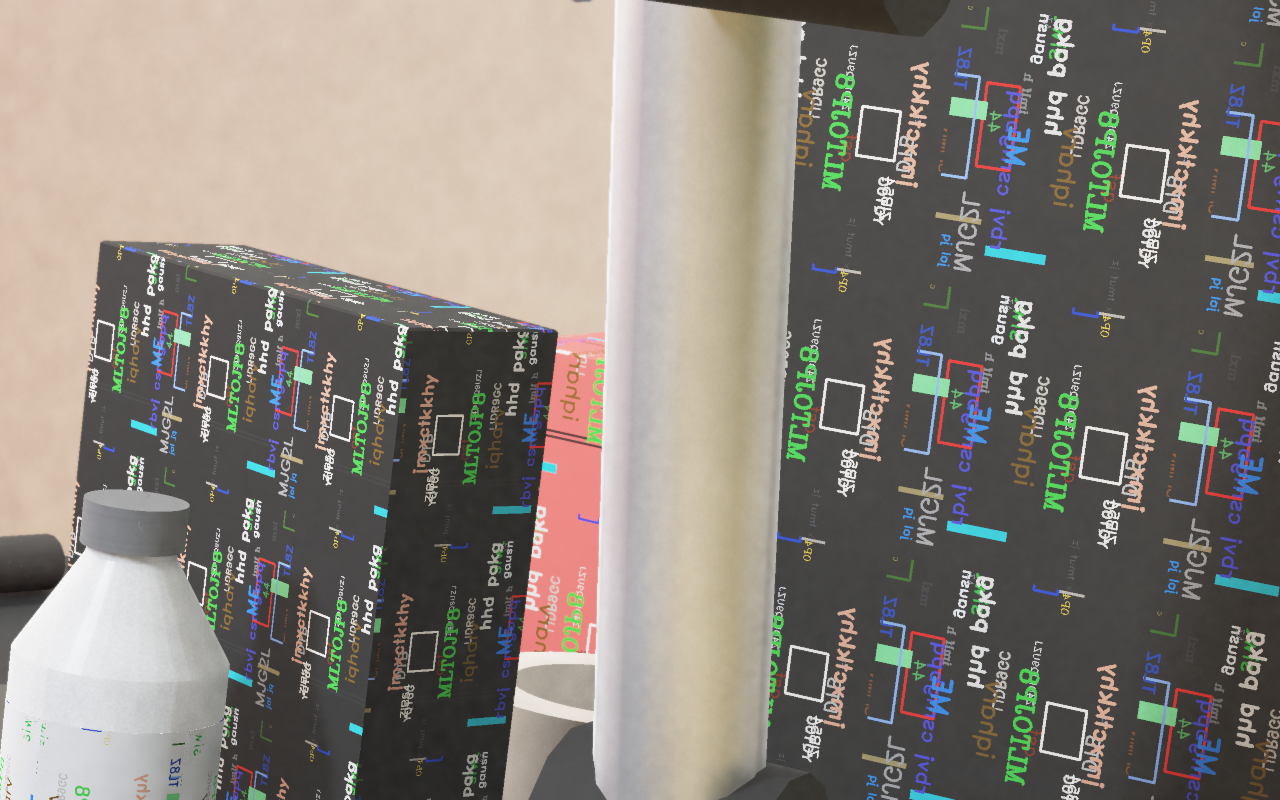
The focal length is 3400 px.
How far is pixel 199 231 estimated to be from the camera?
4174 mm

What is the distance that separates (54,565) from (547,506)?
249mm

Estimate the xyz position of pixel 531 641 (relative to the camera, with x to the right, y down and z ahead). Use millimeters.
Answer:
(-45, 99, 1396)

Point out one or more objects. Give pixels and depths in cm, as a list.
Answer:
- bottle (117, 668): 94.4 cm

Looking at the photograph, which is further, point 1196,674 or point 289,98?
point 289,98

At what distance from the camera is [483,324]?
3.267 ft

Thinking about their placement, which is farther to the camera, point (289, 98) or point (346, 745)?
point (289, 98)

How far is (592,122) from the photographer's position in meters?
3.856

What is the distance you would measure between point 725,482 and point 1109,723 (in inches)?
8.68

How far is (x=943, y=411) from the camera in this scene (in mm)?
1008

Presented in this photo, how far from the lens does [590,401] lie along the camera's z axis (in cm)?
137.4

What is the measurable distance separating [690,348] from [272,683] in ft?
0.854

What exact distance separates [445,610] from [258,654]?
65 millimetres

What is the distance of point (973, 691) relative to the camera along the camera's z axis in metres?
1.011

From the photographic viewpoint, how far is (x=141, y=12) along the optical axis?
4.205 m

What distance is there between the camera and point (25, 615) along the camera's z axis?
1.461 m

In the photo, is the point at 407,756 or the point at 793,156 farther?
the point at 407,756

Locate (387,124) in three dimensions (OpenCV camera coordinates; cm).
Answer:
(-29.8, -32.5, 401.1)
